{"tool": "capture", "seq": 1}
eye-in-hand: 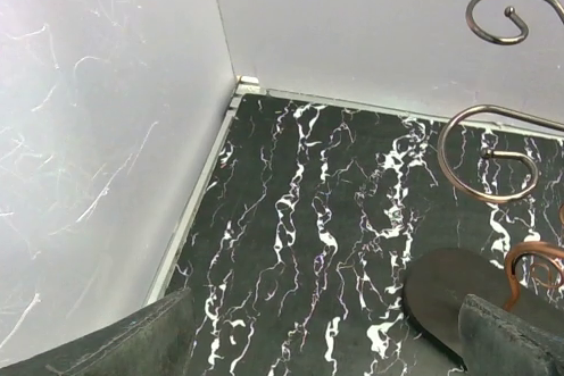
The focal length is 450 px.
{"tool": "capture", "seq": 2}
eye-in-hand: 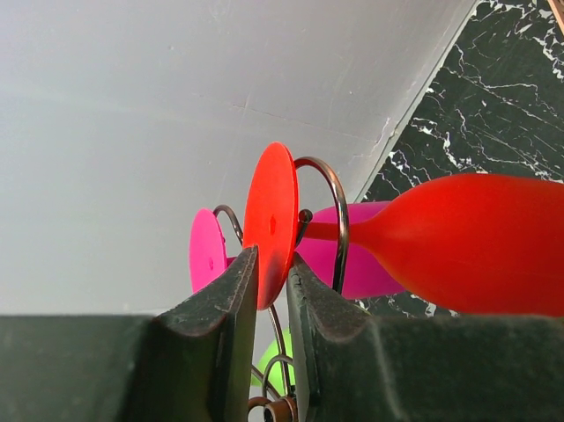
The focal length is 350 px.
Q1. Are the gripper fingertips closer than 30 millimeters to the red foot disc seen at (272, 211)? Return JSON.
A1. {"estimate": true}

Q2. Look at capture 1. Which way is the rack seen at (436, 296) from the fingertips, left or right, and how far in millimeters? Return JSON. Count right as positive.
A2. {"right_mm": 121}

